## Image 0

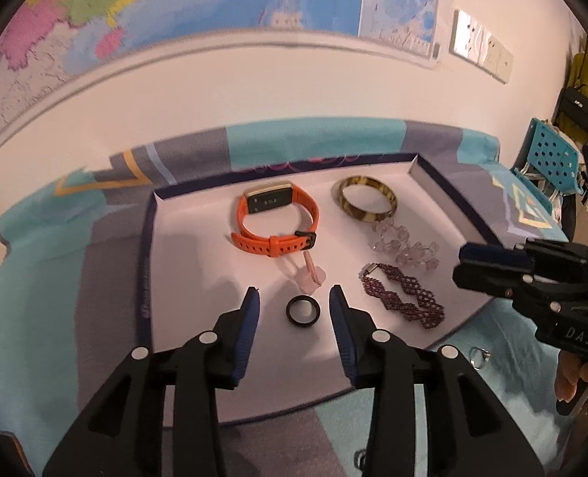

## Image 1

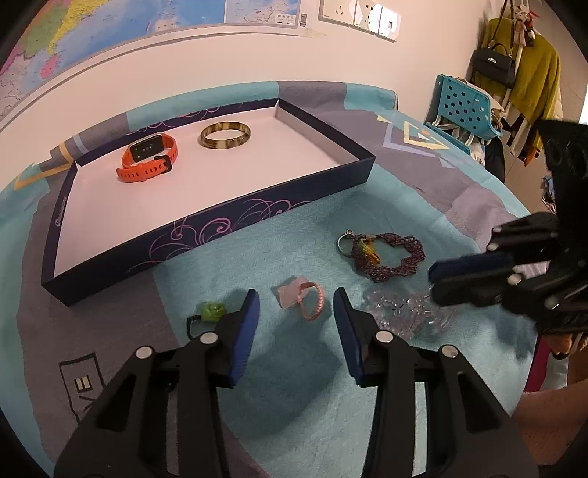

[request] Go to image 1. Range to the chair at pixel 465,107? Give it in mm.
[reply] 530 mm
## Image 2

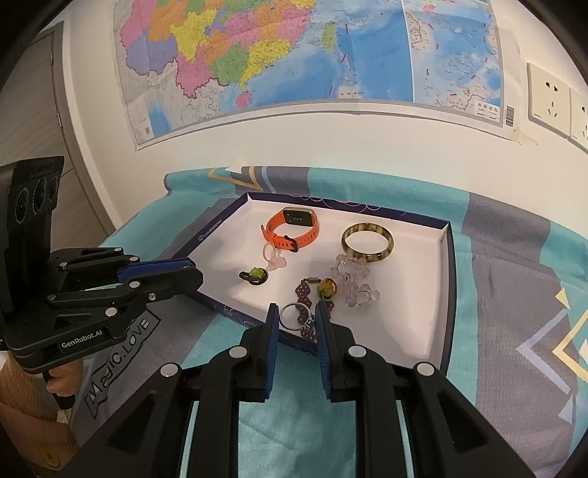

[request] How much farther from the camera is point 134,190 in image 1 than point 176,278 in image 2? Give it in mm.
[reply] 39 mm
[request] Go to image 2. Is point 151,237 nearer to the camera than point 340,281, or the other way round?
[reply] point 340,281
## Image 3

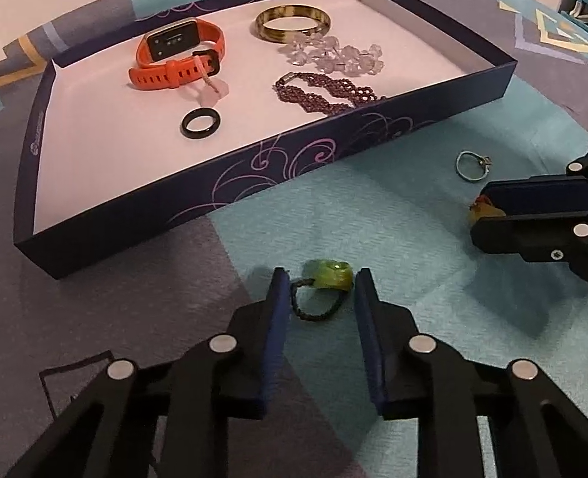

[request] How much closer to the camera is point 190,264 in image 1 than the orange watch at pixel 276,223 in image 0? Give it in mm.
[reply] 60 mm
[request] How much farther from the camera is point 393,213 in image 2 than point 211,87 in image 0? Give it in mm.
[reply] 52 mm
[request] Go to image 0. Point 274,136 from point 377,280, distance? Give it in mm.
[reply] 188 mm
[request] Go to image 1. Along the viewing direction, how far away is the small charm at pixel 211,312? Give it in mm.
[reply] 113 mm
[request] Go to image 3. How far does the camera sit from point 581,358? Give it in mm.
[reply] 103 mm
